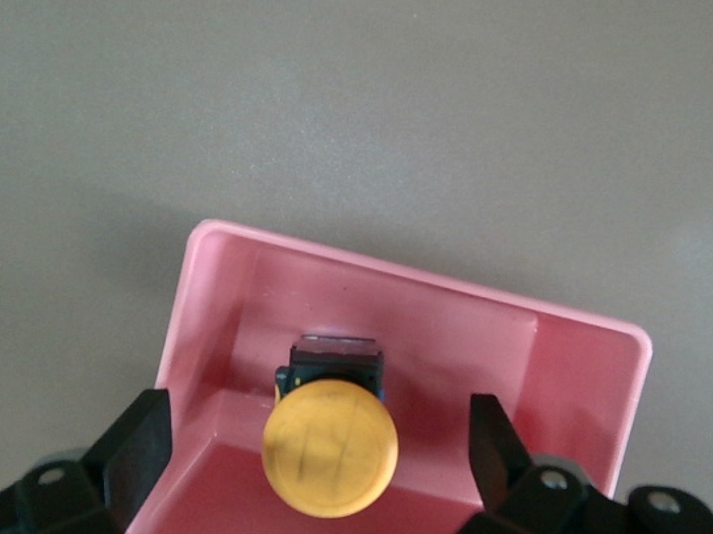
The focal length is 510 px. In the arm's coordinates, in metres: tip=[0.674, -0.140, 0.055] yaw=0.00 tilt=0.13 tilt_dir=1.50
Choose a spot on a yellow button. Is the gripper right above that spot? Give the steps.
Yellow button: at (330, 442)
Where the gripper would land: (325, 405)
Error right in the image ~ 0.003 m
Error up in the image ~ -0.002 m
Image right, in the arm's axes = (cos(yaw), sin(yaw)) = (cos(0.00), sin(0.00)) = (1.000, 0.000)
Image up, in the arm's axes = (-sin(yaw), cos(yaw)) = (0.000, 1.000)
Move = error right * image right + error up * image up = 0.003 * (1.000, 0.000) + (-0.002) * (0.000, 1.000) = (0.003, -0.002) m
Goal = tip + move = (0.674, -0.140) + (0.003, -0.002) = (0.677, -0.142) m
Distance to move = sqrt(0.003**2 + (-0.002)**2) = 0.004 m
Lined up (within 0.02 m)? 0.004 < 0.02, so yes
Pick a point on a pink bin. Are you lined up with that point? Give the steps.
Pink bin: at (563, 368)
Where the gripper would land: (325, 405)
Error right in the image ~ 0.091 m
Error up in the image ~ 0.002 m
Image right, in the arm's axes = (cos(yaw), sin(yaw)) = (cos(0.00), sin(0.00)) = (1.000, 0.000)
Image up, in the arm's axes = (-sin(yaw), cos(yaw)) = (0.000, 1.000)
Move = error right * image right + error up * image up = 0.091 * (1.000, 0.000) + 0.002 * (0.000, 1.000) = (0.091, 0.002) m
Goal = tip + move = (0.674, -0.140) + (0.091, 0.002) = (0.765, -0.138) m
Distance to move = sqrt(0.091**2 + 0.002**2) = 0.091 m
Lined up (within 0.02 m)? 0.091 >= 0.02, so no
